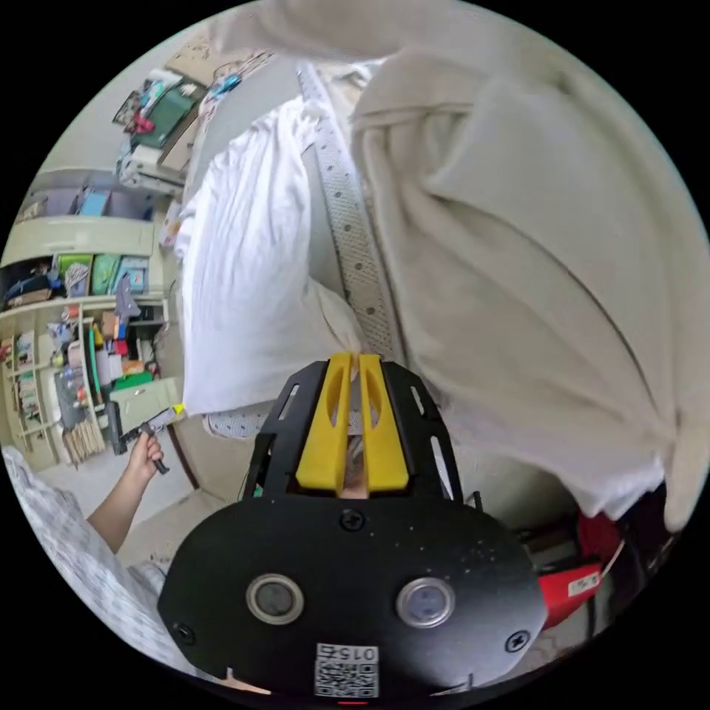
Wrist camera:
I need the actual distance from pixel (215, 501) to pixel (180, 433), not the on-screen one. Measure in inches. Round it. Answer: 31 in
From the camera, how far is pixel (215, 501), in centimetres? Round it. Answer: 154 cm
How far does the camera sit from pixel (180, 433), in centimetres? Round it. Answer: 164 cm
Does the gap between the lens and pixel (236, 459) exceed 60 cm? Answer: Yes
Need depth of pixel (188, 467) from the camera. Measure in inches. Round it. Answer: 71 in
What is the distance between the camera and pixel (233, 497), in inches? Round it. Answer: 56 in
